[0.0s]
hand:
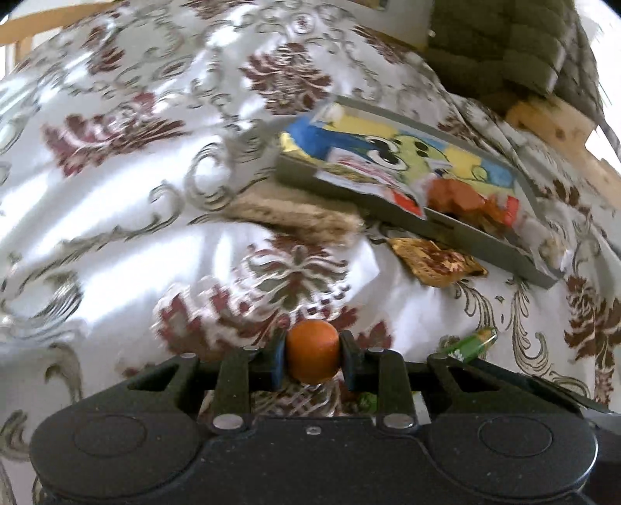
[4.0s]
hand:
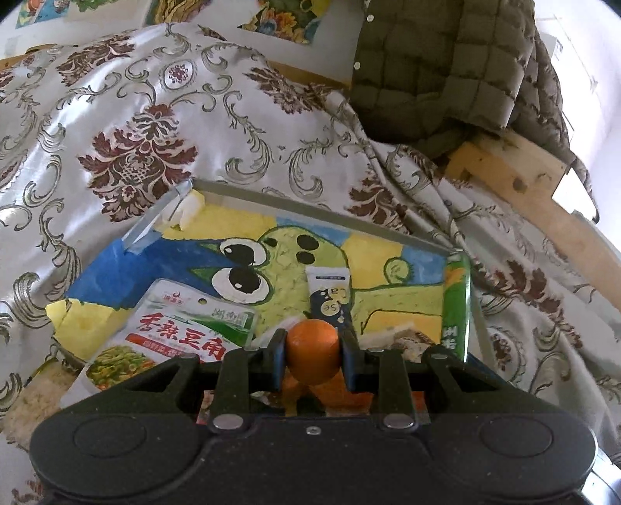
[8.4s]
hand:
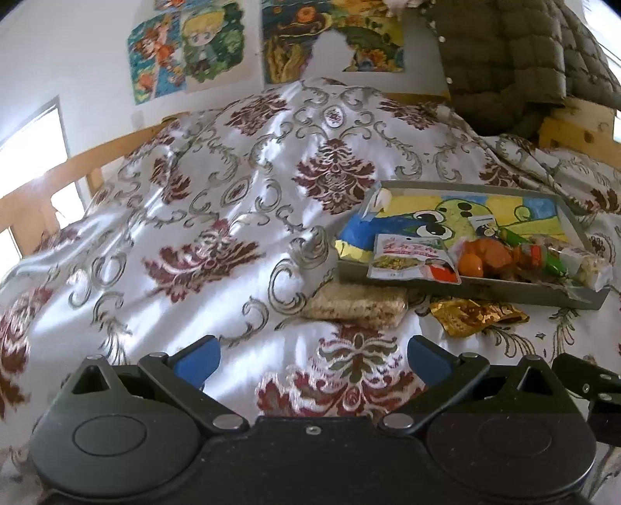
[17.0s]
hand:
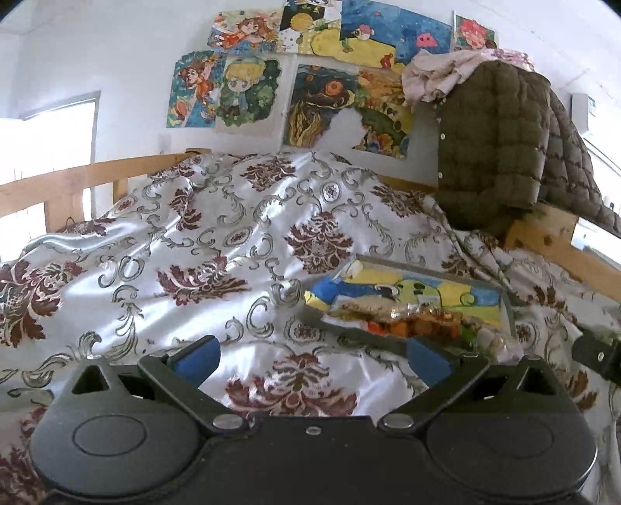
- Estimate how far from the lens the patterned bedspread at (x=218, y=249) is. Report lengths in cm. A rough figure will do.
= 57
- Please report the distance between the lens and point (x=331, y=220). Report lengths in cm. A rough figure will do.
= 72
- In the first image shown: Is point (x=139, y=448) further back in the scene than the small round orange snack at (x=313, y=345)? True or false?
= False.
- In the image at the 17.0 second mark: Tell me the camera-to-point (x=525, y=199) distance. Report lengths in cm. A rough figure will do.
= 60
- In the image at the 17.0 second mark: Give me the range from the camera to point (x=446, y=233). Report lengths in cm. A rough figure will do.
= 78
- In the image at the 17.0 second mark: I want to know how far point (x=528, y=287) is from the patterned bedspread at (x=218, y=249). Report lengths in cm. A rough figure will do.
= 66
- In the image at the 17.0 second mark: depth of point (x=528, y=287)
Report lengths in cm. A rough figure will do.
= 49
